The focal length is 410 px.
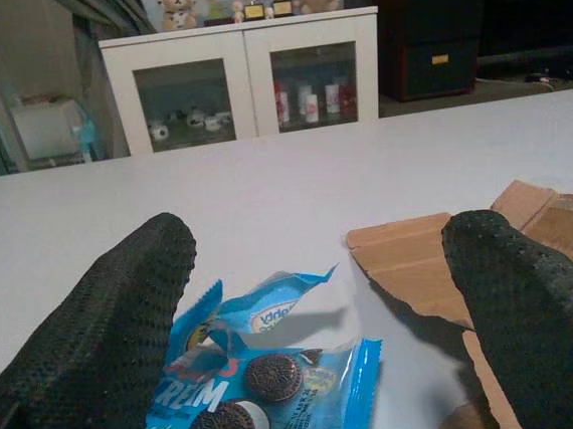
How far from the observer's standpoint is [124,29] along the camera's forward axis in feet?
4.135

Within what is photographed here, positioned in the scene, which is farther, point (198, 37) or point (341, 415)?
point (198, 37)

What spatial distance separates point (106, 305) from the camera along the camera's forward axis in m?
0.065

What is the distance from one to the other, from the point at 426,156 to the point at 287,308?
0.349 metres

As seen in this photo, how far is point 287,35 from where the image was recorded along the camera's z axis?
1.039m

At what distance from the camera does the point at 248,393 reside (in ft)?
0.632

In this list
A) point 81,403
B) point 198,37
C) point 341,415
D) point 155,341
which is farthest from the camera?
point 198,37

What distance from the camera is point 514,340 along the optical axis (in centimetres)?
7.4

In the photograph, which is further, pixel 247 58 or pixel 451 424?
pixel 247 58

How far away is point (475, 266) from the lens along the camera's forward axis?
85mm

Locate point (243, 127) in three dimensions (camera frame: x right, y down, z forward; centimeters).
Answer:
(-11.8, -24.2, 112.6)

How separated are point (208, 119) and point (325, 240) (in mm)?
894

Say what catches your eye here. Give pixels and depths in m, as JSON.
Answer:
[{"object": "blue cookie wrapper", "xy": [264, 388], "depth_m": 0.194}]

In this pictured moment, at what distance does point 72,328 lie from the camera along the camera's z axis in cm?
6.1

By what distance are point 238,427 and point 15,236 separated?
36.2cm

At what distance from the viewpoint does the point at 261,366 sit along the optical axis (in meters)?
0.204

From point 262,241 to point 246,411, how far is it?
18.0 centimetres

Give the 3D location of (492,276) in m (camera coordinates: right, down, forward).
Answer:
(0.040, 0.012, 0.080)
